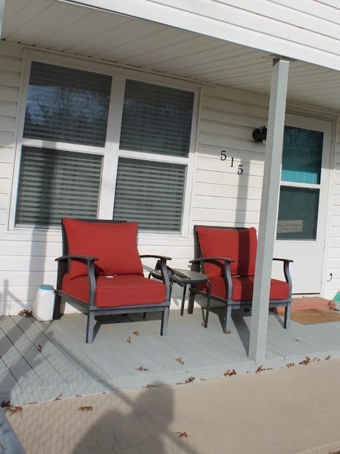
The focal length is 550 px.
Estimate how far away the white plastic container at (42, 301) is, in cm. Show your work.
Edge pixels: (45, 284), (42, 321)
True size: about 30.2 cm
Size in the image = sqrt((45 - 42)^2 + (321 - 284)^2) = 37 px
Distance from the camera = focal length * true size / size in the image = 550 * 30.2 / 37 = 448.9 cm
